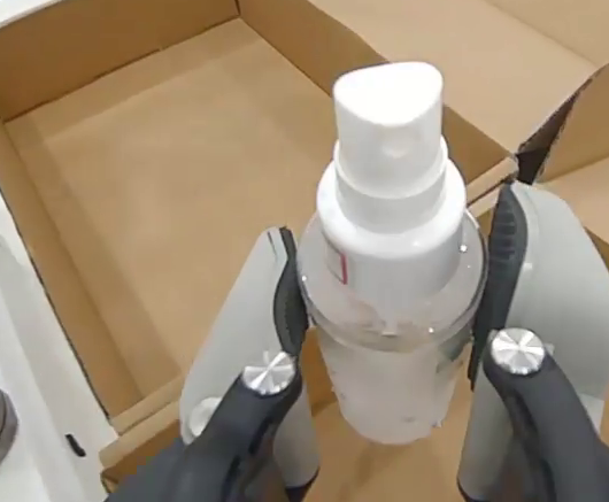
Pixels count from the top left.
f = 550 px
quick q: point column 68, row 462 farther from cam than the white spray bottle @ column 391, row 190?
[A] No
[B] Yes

B

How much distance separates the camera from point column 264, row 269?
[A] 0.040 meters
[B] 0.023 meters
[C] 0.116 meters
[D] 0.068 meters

C

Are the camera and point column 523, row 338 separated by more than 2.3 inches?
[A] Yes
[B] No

A

